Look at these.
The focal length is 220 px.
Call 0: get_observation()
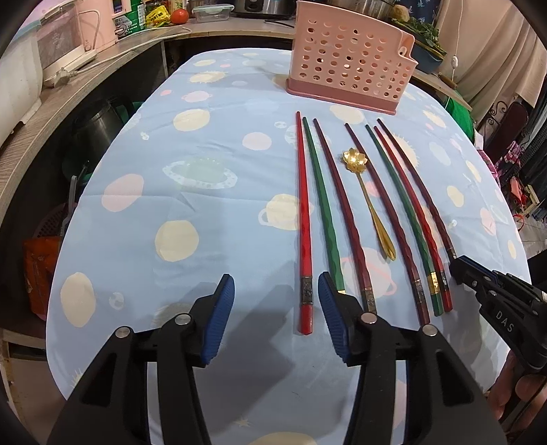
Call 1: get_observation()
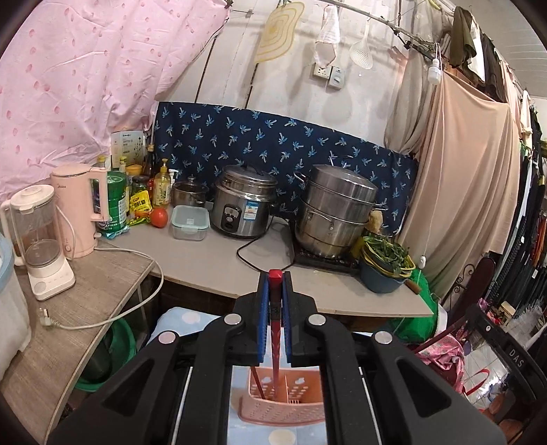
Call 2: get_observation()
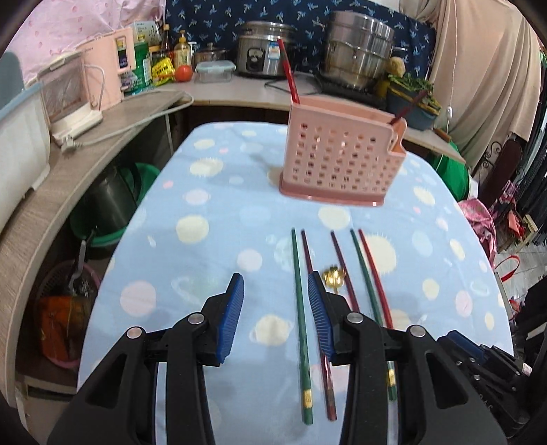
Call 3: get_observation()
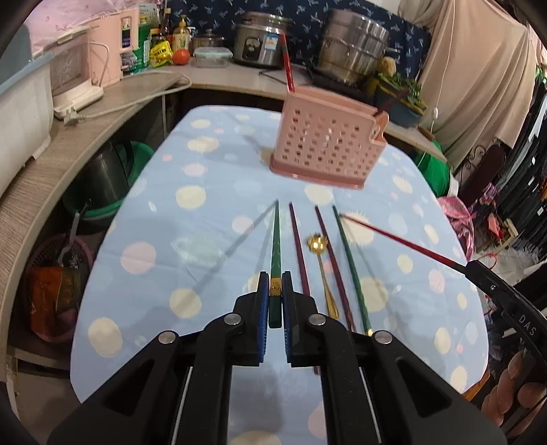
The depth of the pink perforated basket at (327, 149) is 31.9 cm.
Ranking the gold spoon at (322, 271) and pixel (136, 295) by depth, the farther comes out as the gold spoon at (322, 271).
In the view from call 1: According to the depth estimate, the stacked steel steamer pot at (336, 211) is 71.8 cm from the camera.
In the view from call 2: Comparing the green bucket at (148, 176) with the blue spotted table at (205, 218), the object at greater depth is the green bucket.
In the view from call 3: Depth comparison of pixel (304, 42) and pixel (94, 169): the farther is pixel (304, 42).
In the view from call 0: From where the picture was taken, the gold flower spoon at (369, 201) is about 18.3 cm away.
